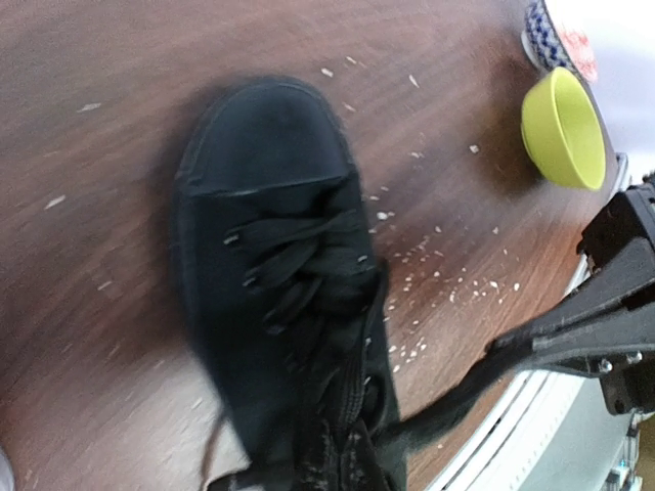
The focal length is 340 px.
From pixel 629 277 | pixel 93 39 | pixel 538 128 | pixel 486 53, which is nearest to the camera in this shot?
pixel 629 277

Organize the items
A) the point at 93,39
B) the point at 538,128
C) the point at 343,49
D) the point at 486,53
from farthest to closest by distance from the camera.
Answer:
the point at 486,53
the point at 538,128
the point at 343,49
the point at 93,39

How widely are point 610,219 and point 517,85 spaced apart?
0.22 meters

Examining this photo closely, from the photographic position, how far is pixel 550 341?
4.05 inches

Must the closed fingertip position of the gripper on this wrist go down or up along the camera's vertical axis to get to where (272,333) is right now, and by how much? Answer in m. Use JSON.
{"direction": "up", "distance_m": 0.024}

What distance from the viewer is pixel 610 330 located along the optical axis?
0.10 meters

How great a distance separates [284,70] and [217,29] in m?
0.04

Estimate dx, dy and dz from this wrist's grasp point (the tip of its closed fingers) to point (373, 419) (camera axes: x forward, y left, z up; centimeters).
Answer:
(2.7, -1.3, -0.9)

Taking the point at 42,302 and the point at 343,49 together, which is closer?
the point at 42,302

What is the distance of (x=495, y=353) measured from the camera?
0.368 feet

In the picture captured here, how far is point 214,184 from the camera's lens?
0.388 feet

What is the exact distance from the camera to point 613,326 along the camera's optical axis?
95 millimetres

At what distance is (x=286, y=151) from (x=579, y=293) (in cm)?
12.3

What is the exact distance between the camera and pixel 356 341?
0.12 metres

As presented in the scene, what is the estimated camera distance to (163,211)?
0.465 ft

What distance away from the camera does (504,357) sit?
0.357ft

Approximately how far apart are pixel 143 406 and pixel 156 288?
57mm

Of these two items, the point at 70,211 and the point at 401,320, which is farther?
the point at 401,320

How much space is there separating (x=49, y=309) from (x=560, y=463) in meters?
0.51

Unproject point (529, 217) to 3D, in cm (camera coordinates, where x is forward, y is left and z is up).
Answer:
(27.0, -17.0, 3.4)

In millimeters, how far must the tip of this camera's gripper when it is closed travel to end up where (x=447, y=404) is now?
37

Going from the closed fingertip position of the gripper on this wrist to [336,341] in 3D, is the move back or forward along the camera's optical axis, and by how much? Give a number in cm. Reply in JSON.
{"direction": "forward", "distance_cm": 2.5}

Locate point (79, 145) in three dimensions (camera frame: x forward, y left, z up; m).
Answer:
(0.122, 0.117, 0.050)

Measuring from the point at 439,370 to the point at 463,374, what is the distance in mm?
26

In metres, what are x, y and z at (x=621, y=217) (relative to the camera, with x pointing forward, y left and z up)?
(0.116, -0.127, 0.017)

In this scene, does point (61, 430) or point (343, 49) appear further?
point (343, 49)

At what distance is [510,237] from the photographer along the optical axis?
0.25 m
